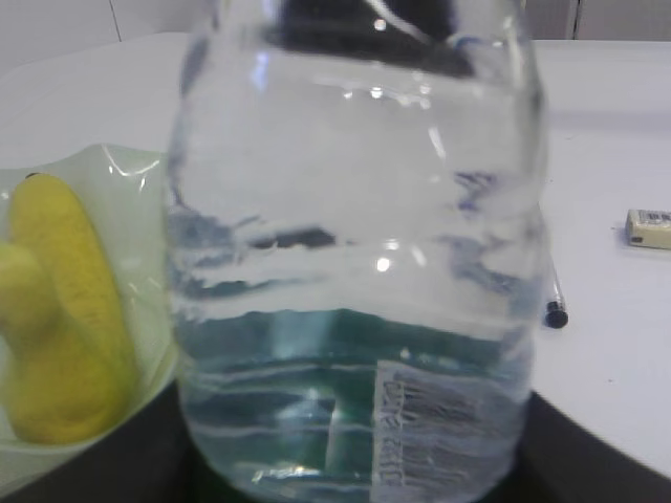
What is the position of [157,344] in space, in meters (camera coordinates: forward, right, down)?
(0.237, -0.082, 0.050)

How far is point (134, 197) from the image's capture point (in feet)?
0.994

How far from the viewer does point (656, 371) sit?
0.214 metres

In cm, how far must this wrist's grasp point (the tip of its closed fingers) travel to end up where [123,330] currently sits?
13.1

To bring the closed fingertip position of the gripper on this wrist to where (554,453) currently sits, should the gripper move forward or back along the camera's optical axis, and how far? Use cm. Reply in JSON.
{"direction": "back", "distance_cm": 4.8}

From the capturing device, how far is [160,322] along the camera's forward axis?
25.0 cm

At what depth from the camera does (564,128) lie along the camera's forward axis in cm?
46.1

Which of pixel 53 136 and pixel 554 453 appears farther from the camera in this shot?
pixel 53 136

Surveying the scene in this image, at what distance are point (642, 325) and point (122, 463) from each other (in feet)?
0.783

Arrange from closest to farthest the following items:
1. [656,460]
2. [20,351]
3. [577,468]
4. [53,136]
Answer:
[577,468]
[20,351]
[656,460]
[53,136]

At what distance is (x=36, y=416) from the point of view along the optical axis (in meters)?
0.146

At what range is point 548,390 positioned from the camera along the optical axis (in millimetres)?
209

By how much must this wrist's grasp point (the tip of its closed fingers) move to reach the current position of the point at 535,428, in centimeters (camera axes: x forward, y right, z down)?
(-4.1, 2.7, -0.6)

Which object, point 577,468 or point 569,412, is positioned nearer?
point 577,468

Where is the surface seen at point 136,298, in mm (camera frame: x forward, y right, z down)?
(266, -102, 33)

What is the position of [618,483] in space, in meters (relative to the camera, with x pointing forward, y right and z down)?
(0.064, 0.035, 0.031)

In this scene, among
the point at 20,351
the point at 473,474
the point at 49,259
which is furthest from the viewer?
the point at 49,259

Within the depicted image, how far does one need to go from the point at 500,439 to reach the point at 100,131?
1.673ft

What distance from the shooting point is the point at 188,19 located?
1140 millimetres

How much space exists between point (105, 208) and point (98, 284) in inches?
3.34

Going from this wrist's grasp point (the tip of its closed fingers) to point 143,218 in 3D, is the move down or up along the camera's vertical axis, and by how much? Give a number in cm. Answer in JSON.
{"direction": "up", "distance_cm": 4.5}

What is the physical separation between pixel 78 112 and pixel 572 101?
1.726 ft

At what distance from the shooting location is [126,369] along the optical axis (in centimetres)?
18.5

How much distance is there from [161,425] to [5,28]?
978 mm

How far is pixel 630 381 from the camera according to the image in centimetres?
21.0

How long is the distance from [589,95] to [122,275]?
492 millimetres

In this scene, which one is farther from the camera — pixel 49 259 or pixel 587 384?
pixel 49 259
